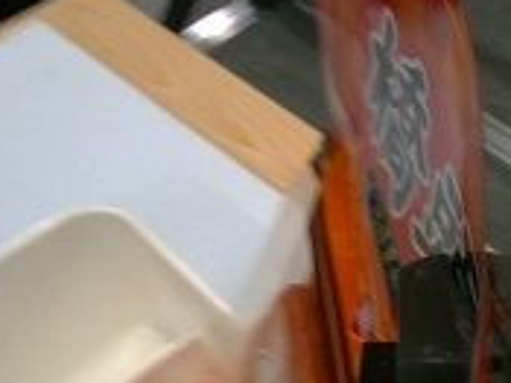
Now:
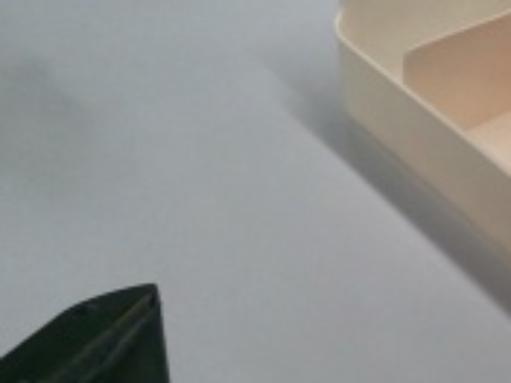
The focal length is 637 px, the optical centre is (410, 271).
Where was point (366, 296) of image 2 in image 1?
out of view
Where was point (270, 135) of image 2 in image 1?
out of view
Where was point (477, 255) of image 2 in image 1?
out of view
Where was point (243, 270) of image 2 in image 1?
out of view
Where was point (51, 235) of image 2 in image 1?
out of view
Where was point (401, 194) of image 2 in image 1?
out of view
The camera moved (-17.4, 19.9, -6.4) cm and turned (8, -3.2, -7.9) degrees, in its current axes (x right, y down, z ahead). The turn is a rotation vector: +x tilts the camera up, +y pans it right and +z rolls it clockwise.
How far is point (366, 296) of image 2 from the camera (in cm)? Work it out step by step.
Match in image 1: out of view, so can't triangulate
Depth ≈ 27.2 cm
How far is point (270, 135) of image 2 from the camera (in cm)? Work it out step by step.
Match in image 1: out of view, so can't triangulate
Depth ≈ 33.3 cm
